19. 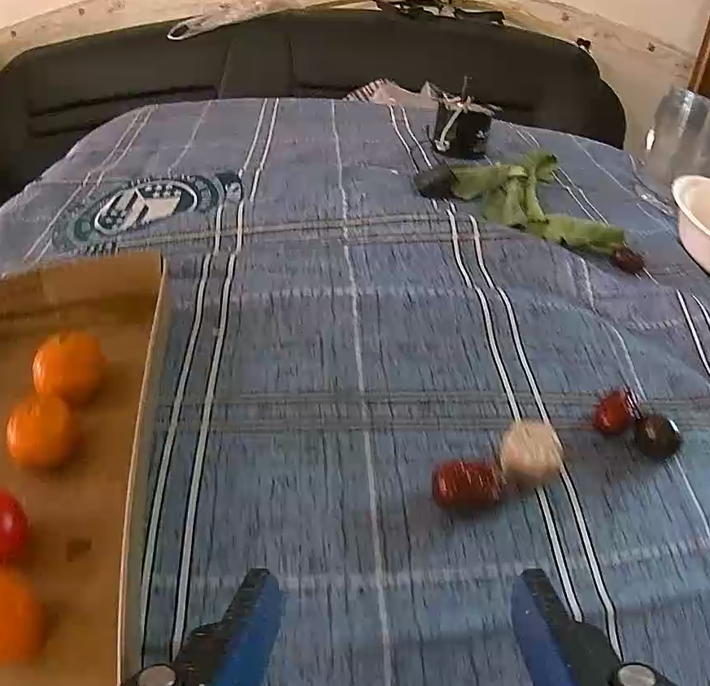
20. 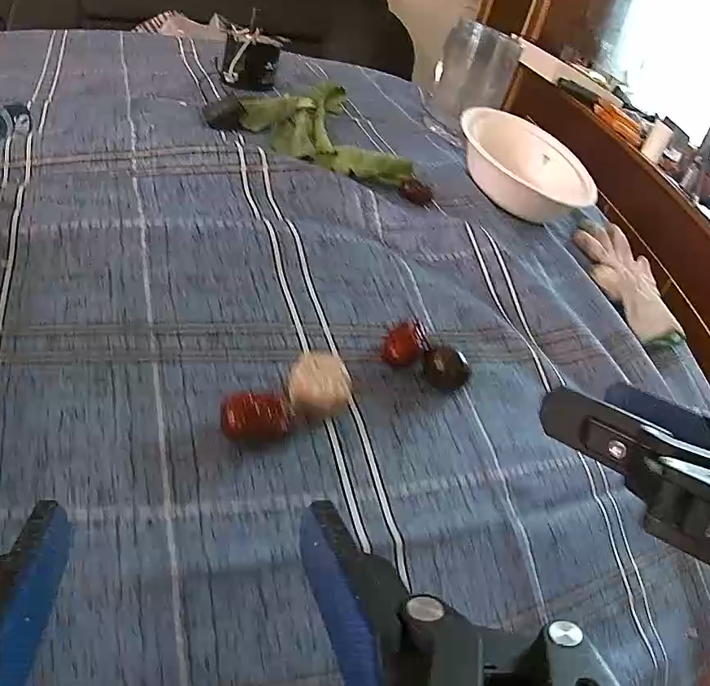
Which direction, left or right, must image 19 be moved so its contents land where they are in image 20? left
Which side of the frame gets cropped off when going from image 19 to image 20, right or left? left
